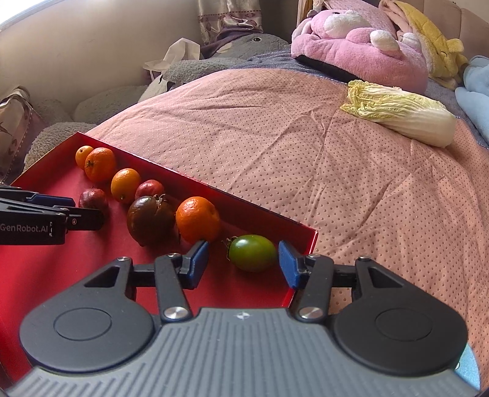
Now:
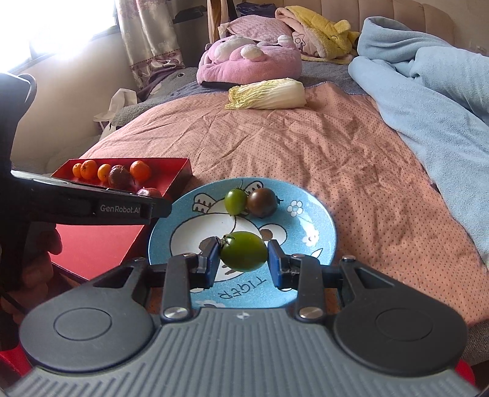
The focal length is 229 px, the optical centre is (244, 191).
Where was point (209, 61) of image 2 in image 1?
[310, 32]
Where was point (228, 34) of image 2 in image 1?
[323, 8]
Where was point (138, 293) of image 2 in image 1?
on the gripper
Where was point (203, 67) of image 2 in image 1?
[304, 36]
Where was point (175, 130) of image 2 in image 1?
[265, 123]
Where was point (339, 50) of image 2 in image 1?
[445, 71]
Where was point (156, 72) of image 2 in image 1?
[228, 29]
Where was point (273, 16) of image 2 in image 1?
[375, 5]
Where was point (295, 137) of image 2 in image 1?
[453, 213]
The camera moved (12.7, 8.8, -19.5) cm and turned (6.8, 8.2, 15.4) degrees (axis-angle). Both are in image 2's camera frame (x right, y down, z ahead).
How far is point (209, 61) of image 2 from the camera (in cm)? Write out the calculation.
Same point in image 1: (310, 32)
Lens distortion: too large to triangulate
Depth ~ 77.5 cm
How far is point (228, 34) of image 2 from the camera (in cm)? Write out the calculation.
Same point in image 1: (323, 8)
Lens distortion: too large to triangulate
Depth ~ 115.3 cm
